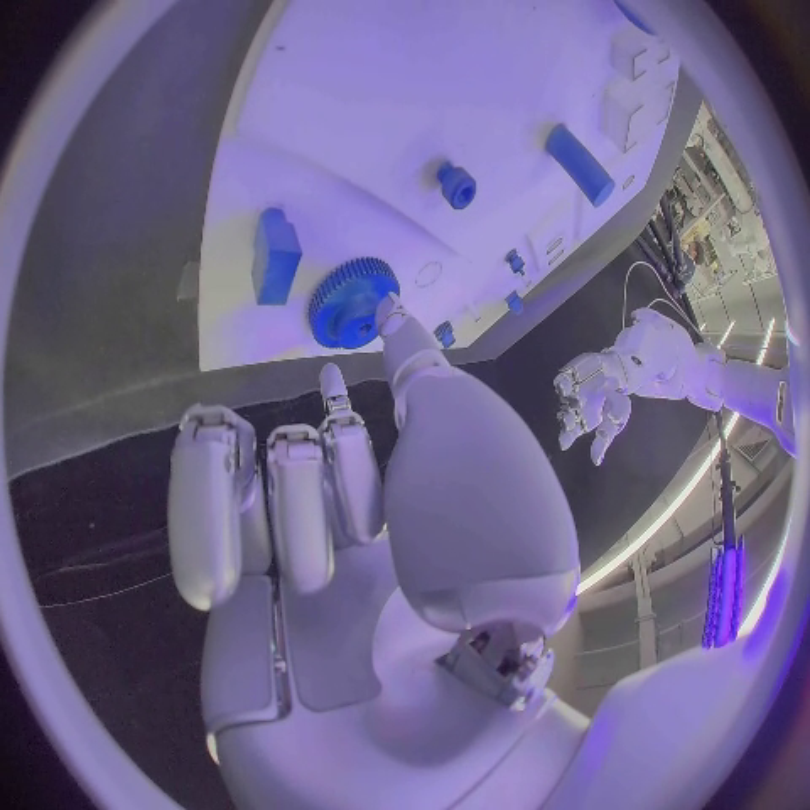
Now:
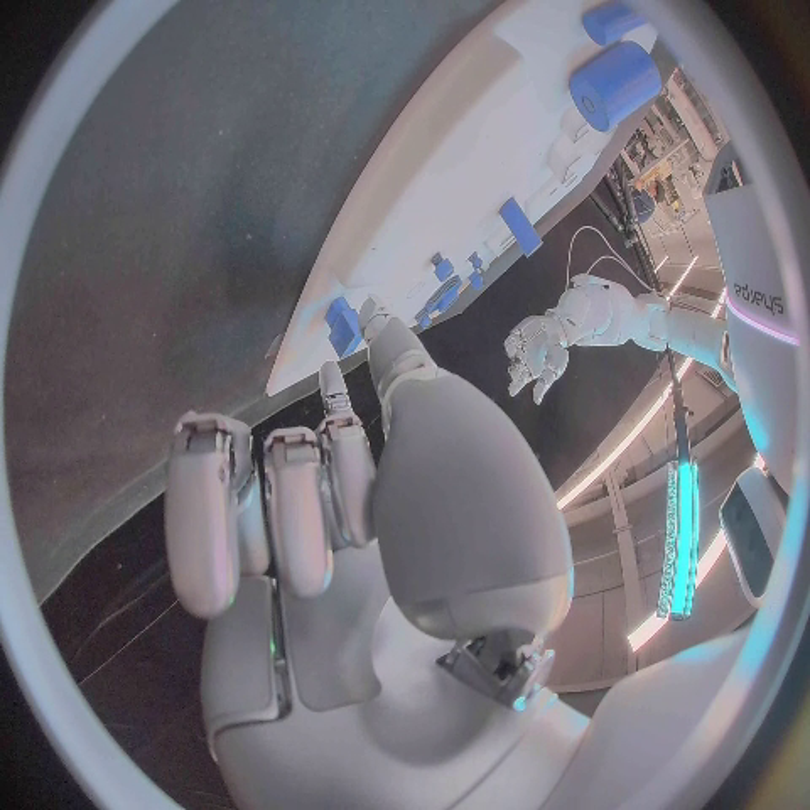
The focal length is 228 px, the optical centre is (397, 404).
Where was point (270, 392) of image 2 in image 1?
[205, 362]
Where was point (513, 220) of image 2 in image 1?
[570, 149]
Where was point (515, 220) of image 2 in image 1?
[572, 149]
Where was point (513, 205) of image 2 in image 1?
[568, 132]
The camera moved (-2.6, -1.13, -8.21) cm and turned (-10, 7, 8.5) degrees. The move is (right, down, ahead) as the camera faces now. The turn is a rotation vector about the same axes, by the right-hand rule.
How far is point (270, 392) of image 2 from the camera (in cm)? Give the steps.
Same point in image 1: (205, 362)
Lens distortion: too large to triangulate
Depth by eye ≈ 17.1 cm
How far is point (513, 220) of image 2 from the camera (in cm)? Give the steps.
Same point in image 1: (570, 149)
Lens distortion: too large to triangulate
Depth by eye ≈ 13.6 cm
